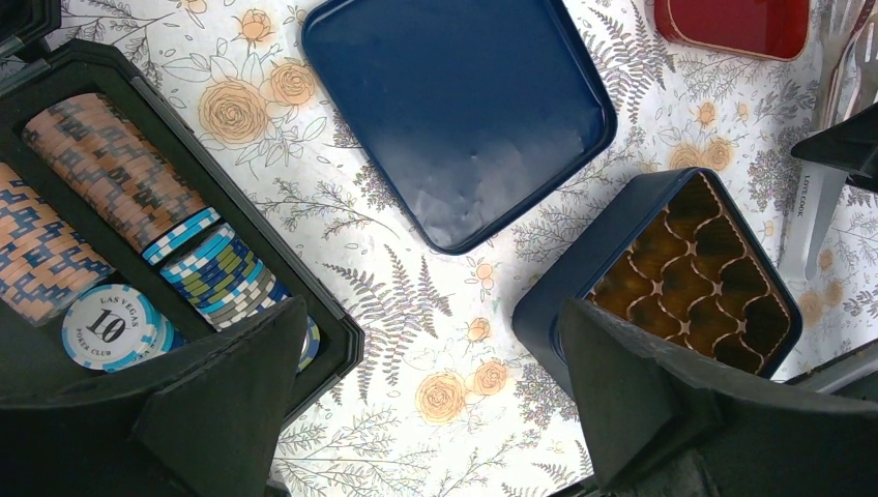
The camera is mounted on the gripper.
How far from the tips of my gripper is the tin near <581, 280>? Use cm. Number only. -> 18.6
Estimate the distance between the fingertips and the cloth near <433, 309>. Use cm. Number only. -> 17.4
